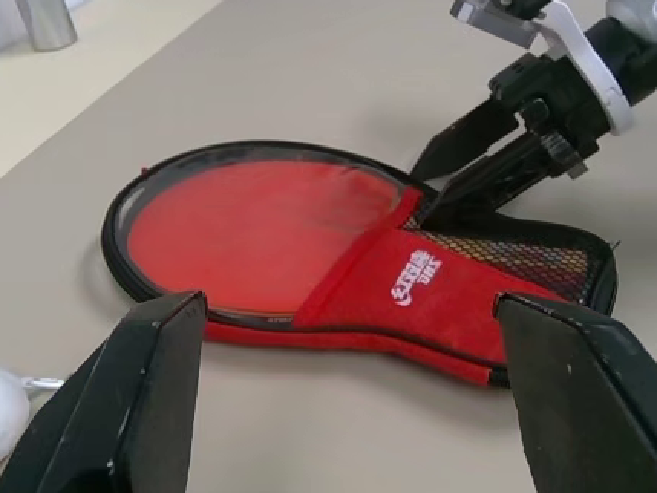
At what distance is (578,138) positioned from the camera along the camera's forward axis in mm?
298

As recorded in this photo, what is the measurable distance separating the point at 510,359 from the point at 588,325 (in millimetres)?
24

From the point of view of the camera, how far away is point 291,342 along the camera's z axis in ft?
0.92

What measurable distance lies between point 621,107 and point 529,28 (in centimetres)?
5.7

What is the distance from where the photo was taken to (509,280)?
285 mm

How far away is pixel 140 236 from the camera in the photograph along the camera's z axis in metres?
0.35

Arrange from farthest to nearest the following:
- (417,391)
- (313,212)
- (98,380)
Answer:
(313,212) → (417,391) → (98,380)

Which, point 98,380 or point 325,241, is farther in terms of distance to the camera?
point 325,241

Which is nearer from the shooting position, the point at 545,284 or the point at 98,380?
the point at 98,380

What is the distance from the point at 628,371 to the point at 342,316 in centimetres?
21.4

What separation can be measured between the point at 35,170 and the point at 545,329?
17.78 inches

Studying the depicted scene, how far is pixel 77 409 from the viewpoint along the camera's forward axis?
0.210 feet

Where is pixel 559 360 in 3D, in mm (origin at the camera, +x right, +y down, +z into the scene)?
(31, 15, 82)

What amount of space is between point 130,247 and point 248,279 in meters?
0.08

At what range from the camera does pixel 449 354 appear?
0.26m

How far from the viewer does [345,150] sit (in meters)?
0.40

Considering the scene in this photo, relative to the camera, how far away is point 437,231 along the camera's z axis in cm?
32.9

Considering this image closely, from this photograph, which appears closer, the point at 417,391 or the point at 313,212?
the point at 417,391

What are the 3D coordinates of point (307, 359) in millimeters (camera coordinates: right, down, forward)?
(-10, 53, 281)

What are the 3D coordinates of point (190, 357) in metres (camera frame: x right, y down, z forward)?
(-0.020, 0.016, 0.088)

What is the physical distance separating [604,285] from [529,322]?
21.4 centimetres

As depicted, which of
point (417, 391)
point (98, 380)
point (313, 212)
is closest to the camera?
point (98, 380)

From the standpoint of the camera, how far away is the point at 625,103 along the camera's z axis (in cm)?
28.5
